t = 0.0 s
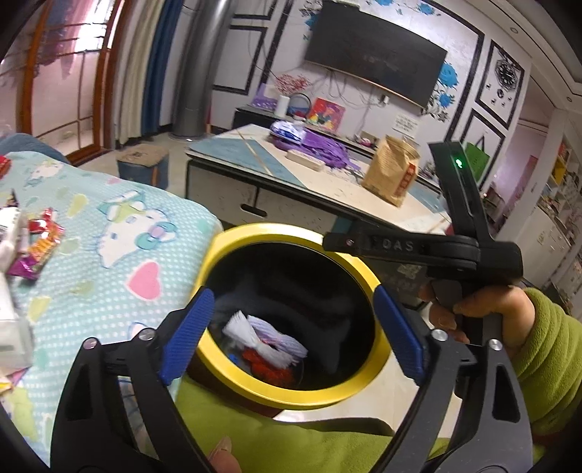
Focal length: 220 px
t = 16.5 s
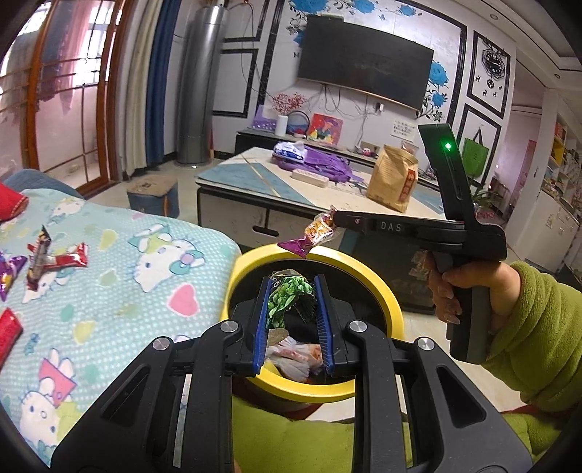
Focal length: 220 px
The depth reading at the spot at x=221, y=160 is 245.0 cm.
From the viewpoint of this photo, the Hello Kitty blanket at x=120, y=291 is 17.6 cm away.
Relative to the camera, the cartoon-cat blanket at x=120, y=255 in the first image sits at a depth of 15.7 cm.
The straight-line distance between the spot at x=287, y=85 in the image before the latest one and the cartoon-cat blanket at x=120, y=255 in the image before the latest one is 215.8 cm.
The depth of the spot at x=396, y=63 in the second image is 149.1 cm.
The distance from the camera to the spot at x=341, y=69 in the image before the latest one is 162.4 cm.
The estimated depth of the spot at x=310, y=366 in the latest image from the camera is 38.4 cm.
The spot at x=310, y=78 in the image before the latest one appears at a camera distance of 178.9 cm.
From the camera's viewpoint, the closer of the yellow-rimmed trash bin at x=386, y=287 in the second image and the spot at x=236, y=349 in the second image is the spot at x=236, y=349 in the second image.
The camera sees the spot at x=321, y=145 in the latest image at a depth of 187.0 cm.
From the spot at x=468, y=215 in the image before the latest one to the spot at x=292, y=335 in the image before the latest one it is 39.0 cm.
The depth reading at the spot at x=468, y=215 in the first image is 11.9 cm.
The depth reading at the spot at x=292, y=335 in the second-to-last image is 41.9 cm.
